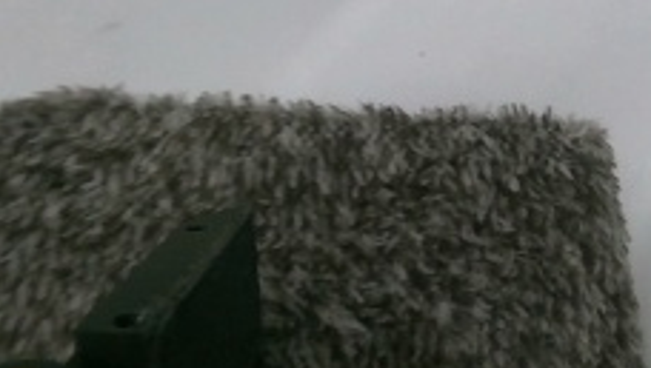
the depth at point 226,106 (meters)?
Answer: 0.154 meters from the camera.
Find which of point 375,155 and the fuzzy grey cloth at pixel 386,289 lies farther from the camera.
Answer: Point 375,155, I'd say.
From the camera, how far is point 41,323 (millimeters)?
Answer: The depth is 110 millimeters.
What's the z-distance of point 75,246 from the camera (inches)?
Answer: The camera is 4.7 inches from point 75,246.
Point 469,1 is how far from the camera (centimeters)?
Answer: Depth: 15.6 centimeters.
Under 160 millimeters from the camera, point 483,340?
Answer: Yes
